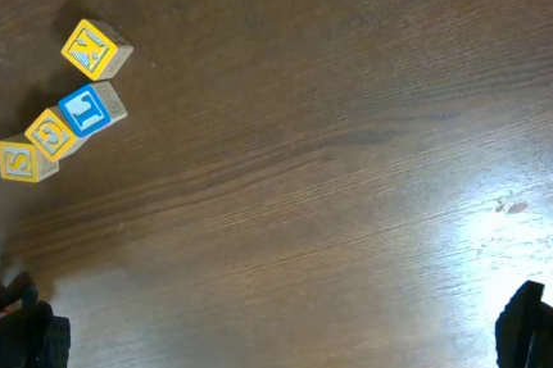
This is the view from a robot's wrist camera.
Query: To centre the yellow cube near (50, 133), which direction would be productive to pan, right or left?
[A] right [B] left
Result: [B] left
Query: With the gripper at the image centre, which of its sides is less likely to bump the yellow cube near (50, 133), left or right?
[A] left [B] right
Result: [B] right
